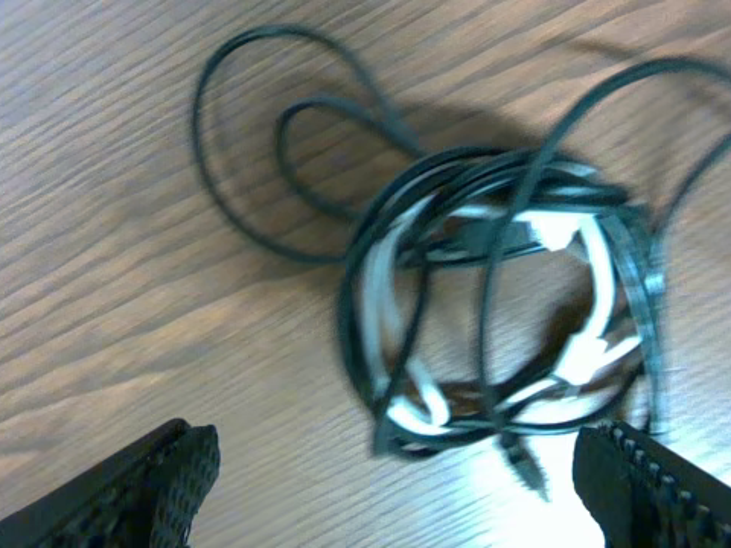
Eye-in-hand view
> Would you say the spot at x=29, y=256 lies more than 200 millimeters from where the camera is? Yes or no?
Yes.
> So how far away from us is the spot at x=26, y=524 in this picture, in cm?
6 centimeters.
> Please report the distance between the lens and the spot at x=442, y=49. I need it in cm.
21 centimeters.
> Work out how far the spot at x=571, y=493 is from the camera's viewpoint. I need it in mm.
192 millimeters.
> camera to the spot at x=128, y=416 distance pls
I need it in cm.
23 centimeters.
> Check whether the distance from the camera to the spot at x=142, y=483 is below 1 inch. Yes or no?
No.
